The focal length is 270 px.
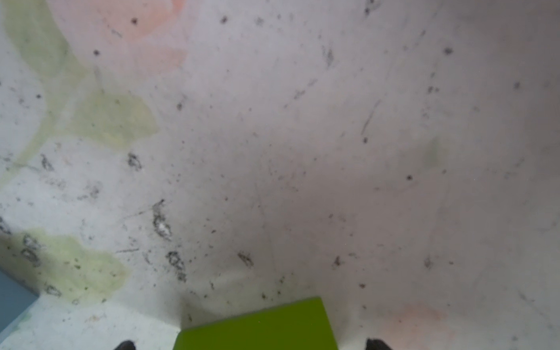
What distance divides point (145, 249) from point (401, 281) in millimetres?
99

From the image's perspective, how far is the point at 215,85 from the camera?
0.274 feet

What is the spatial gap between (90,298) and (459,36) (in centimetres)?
15.2

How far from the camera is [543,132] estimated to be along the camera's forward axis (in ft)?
0.32

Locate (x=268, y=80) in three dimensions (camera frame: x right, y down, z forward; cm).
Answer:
(-0.4, -2.7, 8.5)

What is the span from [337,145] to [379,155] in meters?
0.01

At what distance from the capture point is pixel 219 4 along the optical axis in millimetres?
79

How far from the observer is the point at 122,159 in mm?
85

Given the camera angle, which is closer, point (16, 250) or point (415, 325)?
point (16, 250)

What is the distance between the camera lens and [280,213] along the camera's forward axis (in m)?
0.10

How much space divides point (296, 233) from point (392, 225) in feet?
0.12

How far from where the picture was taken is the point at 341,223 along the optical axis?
9.8 centimetres

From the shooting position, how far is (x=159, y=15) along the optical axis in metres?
0.08

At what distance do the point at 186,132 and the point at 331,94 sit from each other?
0.155ft

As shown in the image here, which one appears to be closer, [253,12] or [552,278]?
[253,12]

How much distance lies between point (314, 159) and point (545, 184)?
0.08m

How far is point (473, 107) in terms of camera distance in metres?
0.09

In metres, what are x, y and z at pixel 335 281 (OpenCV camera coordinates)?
(0.021, 0.039, 0.104)

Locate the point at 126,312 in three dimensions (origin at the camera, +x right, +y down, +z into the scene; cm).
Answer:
(-6.2, 5.2, 9.8)

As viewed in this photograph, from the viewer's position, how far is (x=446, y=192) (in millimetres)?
100

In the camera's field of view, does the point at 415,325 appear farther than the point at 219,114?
Yes
